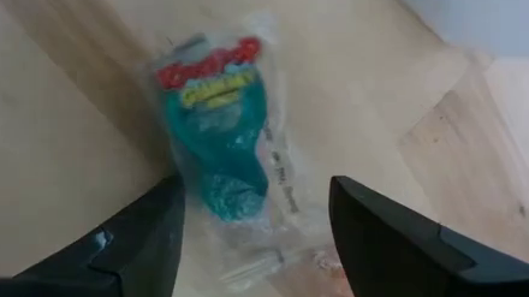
### How much should the hand move in the plane perpendicular to the gripper's axis to point right at the teal sweet at (220, 146)? Measure in cm. Use a full sentence.
Lining up the fingers on the teal sweet at (220, 146) means moving them 1.3 cm to the left and 1.7 cm up.

### How far from the camera would you say the teal sweet at (220, 146) is? Measure in cm. Use a full sentence.
The teal sweet at (220, 146) has a depth from the camera of 10.0 cm.

